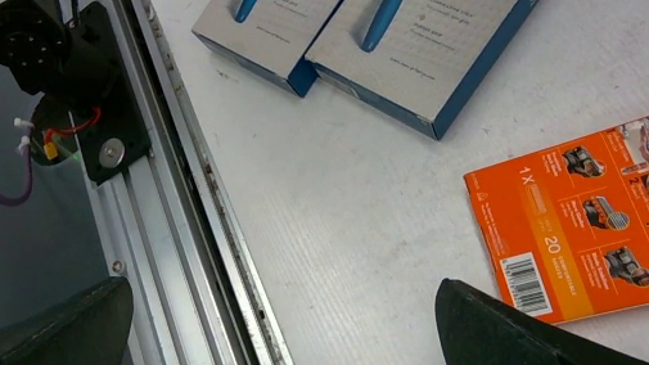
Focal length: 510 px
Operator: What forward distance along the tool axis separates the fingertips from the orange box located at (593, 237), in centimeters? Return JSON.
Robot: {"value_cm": 8.7}
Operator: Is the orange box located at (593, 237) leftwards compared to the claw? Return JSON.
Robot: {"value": false}
